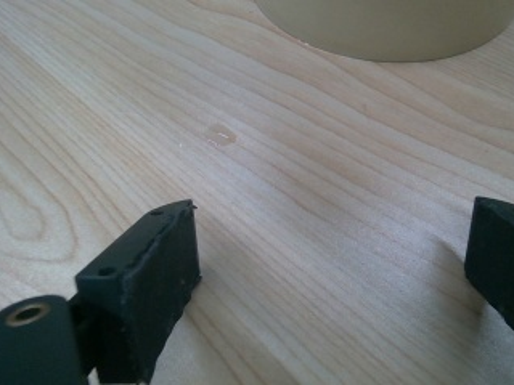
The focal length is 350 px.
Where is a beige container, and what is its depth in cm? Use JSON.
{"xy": [373, 29], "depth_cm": 13.3}
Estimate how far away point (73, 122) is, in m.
0.13
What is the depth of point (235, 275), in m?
0.10
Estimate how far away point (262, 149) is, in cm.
12.2
